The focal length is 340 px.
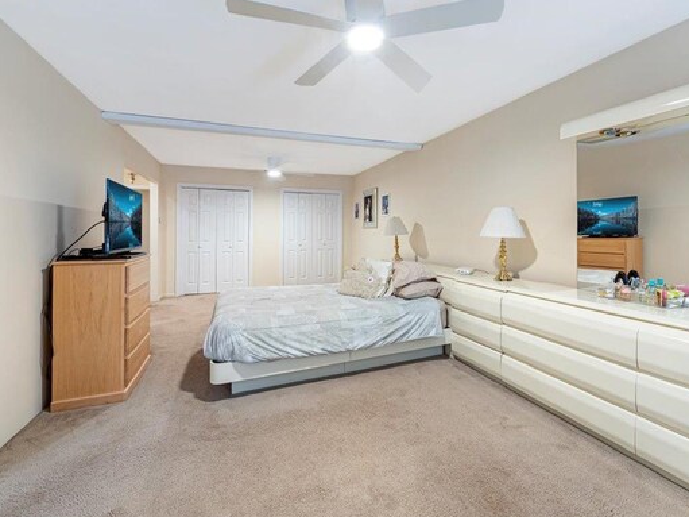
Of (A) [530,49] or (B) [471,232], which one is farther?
(B) [471,232]

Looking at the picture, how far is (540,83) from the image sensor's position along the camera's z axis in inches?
99.8

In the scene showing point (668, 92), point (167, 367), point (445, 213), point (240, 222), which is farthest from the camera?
point (240, 222)

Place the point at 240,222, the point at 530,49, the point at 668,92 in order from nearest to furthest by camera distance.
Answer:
the point at 668,92 → the point at 530,49 → the point at 240,222

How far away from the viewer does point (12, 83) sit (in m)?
2.02

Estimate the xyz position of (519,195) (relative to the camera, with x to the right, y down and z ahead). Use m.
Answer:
(1.53, -0.55, 2.87)

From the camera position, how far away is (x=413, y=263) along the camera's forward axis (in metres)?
3.36

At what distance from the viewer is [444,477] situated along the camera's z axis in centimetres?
161

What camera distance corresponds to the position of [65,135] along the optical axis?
103 inches

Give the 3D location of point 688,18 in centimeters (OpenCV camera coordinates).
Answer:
(188, -131, 174)

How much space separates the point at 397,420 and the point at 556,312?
119cm

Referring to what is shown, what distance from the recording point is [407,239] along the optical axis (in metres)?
4.88

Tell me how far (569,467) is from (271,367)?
1874 mm

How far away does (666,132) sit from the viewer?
187 cm

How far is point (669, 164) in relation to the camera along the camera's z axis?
73.5 inches

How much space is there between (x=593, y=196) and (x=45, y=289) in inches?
148

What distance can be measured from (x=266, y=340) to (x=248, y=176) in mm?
4561

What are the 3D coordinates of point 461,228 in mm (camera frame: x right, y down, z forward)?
(1298, -327, 3657)

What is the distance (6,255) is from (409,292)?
2.73 metres

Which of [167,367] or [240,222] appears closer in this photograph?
[167,367]

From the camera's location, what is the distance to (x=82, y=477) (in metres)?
1.70

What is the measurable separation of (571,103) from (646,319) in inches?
65.0

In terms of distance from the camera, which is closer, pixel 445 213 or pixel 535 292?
pixel 535 292
